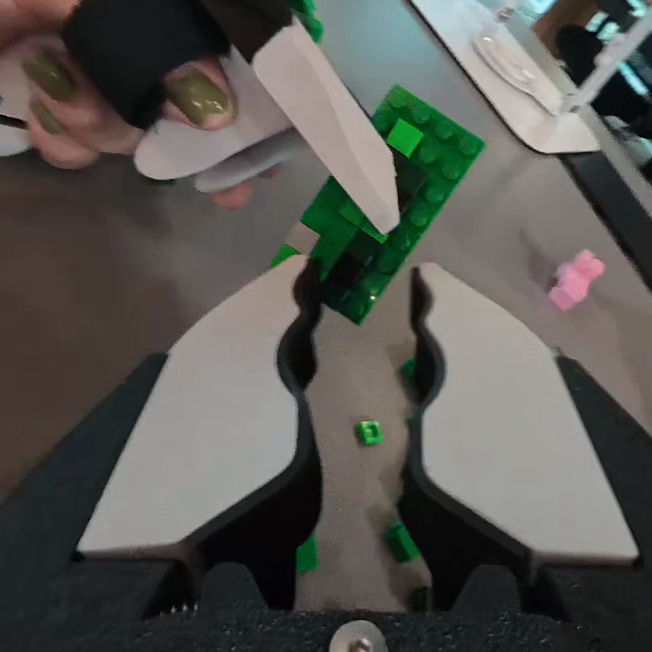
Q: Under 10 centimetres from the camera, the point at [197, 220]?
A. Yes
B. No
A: B
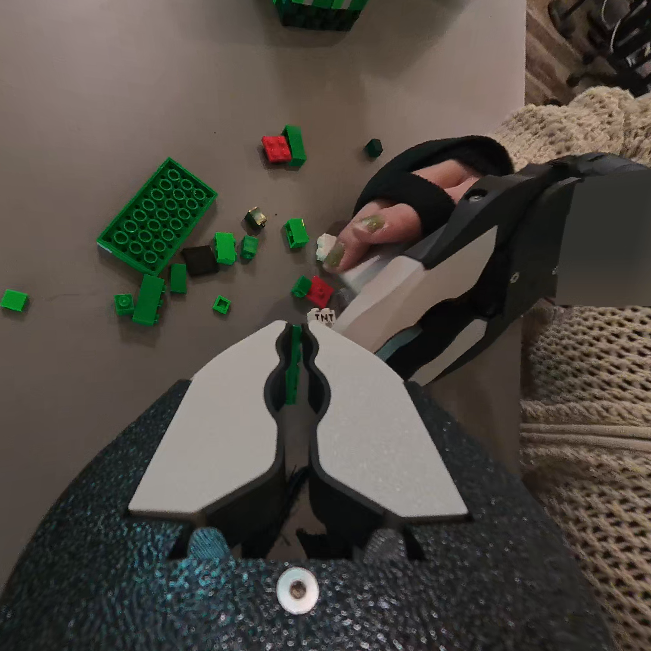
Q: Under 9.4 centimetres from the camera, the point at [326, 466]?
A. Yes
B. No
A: A
